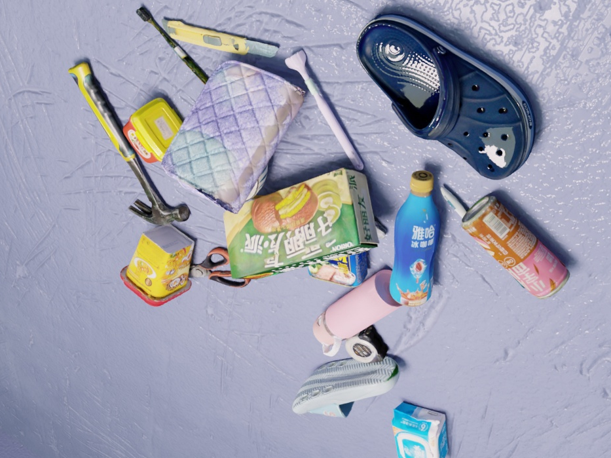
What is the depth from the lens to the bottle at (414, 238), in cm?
86.1
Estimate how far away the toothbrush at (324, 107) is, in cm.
83.8
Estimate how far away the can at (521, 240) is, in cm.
79.4
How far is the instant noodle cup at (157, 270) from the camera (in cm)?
116.3
